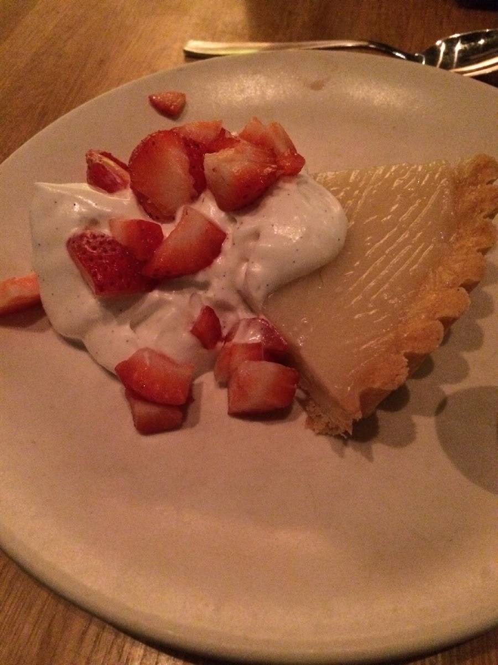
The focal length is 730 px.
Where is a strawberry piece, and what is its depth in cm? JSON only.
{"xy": [161, 174], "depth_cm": 24.5}
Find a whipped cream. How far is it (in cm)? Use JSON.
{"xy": [176, 303], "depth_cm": 24.4}
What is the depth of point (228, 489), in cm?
21.5
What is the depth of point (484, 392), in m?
0.225
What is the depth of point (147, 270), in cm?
23.9
